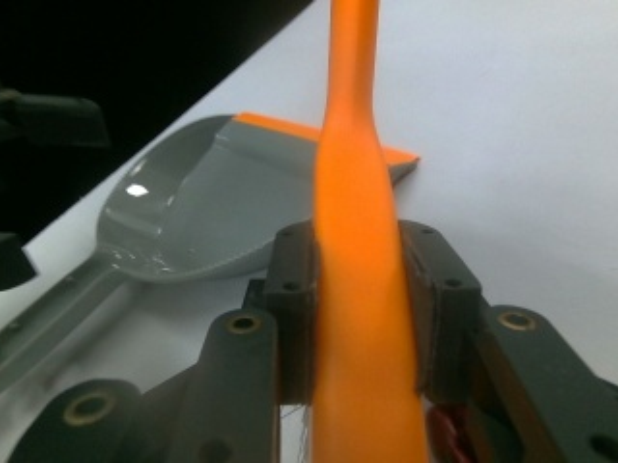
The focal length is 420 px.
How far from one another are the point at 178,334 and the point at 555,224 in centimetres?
18.2

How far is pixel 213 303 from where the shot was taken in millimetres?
221

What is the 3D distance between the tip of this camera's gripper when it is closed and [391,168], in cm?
11.6

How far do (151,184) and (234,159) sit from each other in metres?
0.061

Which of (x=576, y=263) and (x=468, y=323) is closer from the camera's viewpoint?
(x=468, y=323)

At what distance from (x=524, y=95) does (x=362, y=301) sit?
199mm

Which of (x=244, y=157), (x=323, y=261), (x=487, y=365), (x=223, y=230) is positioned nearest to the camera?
(x=487, y=365)

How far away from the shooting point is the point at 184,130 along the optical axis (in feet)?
1.061

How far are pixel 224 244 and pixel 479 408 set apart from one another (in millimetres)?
196

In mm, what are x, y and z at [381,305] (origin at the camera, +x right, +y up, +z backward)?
(14, -15, -82)

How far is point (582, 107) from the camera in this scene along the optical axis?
20.3 cm

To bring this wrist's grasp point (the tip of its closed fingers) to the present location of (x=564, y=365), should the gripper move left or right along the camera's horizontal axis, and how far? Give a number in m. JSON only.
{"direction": "right", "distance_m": 0.025}

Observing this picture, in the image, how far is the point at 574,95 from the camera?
0.689 feet

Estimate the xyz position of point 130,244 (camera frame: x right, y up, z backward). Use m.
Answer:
(-0.104, -0.007, -0.245)

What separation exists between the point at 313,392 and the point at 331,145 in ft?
0.175

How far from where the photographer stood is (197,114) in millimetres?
398

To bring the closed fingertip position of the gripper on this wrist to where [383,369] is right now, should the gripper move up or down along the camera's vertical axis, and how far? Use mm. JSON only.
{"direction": "down", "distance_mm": 19}

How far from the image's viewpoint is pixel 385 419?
71 millimetres

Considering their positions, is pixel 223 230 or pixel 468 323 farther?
pixel 223 230

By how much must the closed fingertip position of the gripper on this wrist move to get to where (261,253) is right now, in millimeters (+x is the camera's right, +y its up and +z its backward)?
(-32, -4, -81)

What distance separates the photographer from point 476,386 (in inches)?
2.77

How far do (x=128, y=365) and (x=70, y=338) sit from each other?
0.060 metres

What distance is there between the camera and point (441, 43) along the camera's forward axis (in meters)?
0.298

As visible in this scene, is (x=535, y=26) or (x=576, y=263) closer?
(x=576, y=263)

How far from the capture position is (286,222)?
0.774 ft

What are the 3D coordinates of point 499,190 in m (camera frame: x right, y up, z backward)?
(0.088, 0.019, -0.191)

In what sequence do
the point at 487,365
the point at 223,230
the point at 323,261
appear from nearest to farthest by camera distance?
the point at 487,365, the point at 323,261, the point at 223,230
